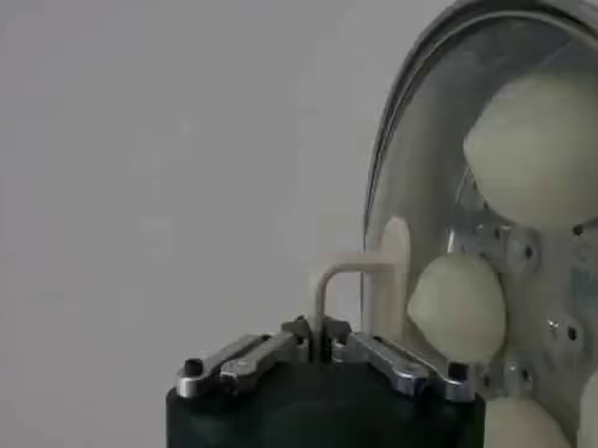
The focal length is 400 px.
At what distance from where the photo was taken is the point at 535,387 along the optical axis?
23.0 centimetres

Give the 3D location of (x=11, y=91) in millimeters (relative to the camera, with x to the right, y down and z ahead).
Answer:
(-327, -150, 450)

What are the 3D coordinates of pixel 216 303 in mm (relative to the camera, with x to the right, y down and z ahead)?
(-113, 109, 547)

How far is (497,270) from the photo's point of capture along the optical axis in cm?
26.2

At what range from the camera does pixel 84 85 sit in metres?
0.461

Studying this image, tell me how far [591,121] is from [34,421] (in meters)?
0.700

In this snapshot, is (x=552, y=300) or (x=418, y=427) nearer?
(x=418, y=427)

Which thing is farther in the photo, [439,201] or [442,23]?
[439,201]

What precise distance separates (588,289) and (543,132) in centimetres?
8.2

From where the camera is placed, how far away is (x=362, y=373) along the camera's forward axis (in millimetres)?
134

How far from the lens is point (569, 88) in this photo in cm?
16.7

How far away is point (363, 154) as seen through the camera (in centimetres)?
51.9

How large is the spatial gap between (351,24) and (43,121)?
38.1cm

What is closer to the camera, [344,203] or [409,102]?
[409,102]

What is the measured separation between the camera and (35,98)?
45.6cm

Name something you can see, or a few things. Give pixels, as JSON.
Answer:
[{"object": "round clear glass lid", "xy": [419, 158]}, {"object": "cream handle", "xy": [359, 261]}]

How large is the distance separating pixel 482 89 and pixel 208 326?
1.491 feet

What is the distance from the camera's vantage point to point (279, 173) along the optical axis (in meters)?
0.514
